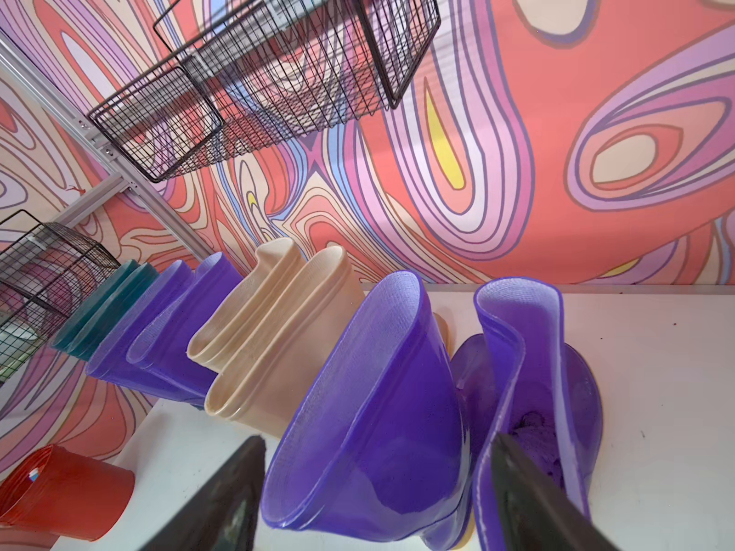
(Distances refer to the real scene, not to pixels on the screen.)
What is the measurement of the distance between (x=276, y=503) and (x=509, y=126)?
16.55 inches

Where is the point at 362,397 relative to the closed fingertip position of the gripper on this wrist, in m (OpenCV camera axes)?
(-0.007, 0.018, 0.091)

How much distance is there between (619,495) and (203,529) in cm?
40.5

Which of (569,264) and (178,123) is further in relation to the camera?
(178,123)

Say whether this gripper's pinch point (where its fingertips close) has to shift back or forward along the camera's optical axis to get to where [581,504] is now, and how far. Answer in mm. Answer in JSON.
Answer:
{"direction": "forward", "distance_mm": 25}

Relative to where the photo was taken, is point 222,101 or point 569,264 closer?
point 569,264

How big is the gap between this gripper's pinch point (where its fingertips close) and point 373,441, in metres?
0.104

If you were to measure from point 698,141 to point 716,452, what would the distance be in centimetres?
29.2

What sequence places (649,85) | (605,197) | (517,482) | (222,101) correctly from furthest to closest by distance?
(222,101), (605,197), (649,85), (517,482)

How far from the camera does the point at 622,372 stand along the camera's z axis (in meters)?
0.363

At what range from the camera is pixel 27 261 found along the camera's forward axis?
620 mm

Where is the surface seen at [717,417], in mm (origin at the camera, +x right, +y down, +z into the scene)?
(358, 135, 301)

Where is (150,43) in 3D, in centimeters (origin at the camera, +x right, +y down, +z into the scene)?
(-34.1, -34.3, 50.0)

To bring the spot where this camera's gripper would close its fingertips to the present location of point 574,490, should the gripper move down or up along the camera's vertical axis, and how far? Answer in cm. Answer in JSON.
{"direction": "down", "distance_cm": 3.0}

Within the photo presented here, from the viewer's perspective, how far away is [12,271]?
60.5 centimetres

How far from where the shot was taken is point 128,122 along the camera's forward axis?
24.49 inches

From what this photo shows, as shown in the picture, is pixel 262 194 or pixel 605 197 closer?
pixel 605 197

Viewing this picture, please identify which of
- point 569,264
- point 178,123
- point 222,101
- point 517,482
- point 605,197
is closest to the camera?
point 517,482

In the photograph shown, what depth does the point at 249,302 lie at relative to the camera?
315 mm

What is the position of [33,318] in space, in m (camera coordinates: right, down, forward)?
(-0.594, 0.071, 0.573)

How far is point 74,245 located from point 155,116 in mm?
310

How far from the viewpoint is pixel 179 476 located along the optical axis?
57.7 centimetres

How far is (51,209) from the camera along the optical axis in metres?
0.666

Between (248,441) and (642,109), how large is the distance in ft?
1.448

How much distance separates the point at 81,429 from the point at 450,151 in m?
0.927

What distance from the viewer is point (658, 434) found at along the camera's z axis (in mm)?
314

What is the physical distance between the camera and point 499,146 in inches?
15.63
